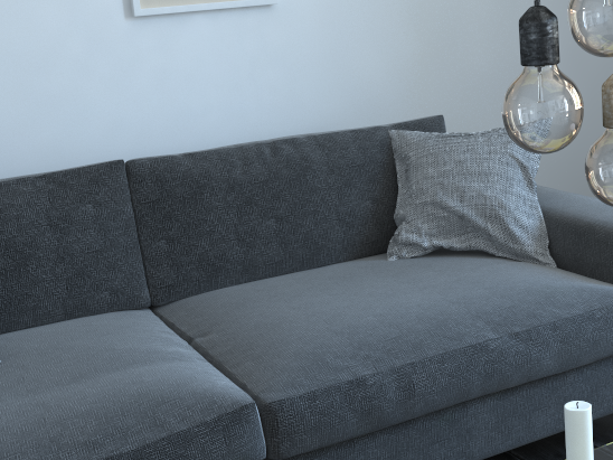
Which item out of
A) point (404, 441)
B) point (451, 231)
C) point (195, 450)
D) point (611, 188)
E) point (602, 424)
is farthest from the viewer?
point (451, 231)

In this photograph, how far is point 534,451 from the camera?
2.30 metres

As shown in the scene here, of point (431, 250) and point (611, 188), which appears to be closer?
point (611, 188)

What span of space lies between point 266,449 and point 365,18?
1637 millimetres

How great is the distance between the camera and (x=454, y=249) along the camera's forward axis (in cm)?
259

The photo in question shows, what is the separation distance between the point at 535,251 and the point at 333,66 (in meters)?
0.95

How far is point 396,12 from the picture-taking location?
3.13m

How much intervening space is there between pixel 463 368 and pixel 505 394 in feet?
0.55

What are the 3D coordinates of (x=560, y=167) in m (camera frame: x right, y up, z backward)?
(0.93, 0.23, -3.52)

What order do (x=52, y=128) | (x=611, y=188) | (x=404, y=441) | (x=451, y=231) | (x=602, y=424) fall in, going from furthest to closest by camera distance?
(x=52, y=128) → (x=451, y=231) → (x=602, y=424) → (x=404, y=441) → (x=611, y=188)

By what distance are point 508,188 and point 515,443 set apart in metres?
0.70

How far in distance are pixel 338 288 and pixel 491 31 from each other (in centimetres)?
133

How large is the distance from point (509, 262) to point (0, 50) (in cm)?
145

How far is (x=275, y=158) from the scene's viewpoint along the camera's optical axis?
8.66 ft

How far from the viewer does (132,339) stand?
7.26ft

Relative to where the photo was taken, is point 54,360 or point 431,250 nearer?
point 54,360

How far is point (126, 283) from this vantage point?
8.13 feet

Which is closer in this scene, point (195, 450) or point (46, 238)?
point (195, 450)

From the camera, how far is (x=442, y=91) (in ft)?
10.7

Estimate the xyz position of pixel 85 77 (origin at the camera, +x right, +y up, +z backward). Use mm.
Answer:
(-606, 422, -2780)

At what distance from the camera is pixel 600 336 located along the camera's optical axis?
215cm

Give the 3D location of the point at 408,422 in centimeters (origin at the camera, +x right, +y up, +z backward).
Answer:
(21, -39, -203)

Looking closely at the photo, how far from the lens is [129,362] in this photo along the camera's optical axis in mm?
2066
